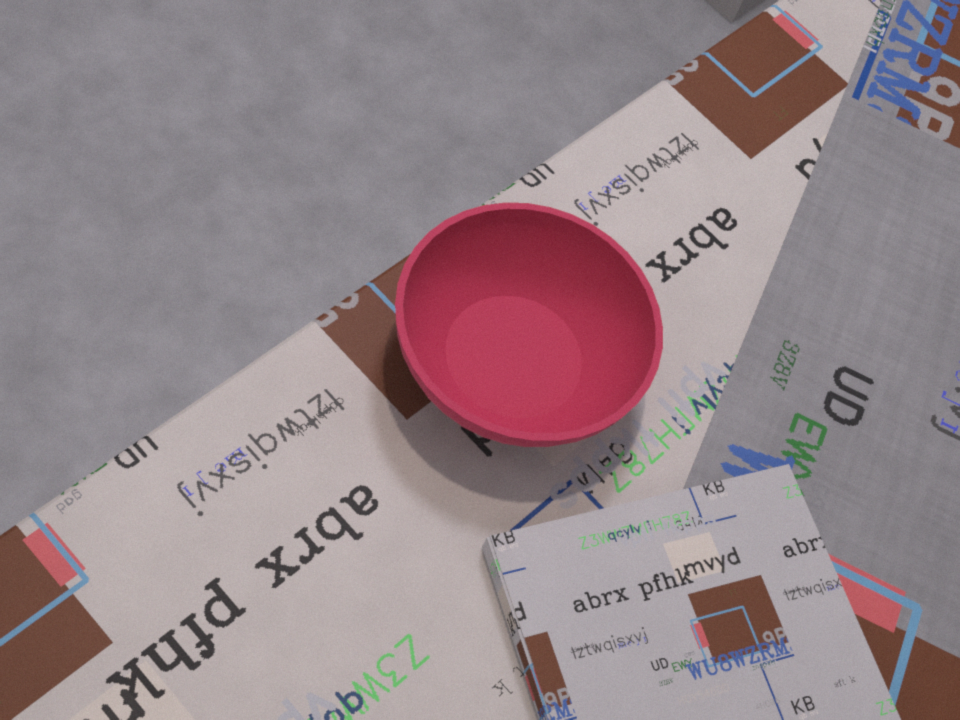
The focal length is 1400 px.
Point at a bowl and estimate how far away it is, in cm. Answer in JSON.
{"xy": [527, 324], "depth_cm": 56.7}
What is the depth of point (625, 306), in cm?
55.8
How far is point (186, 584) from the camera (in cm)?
49.4
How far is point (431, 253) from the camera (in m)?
0.546
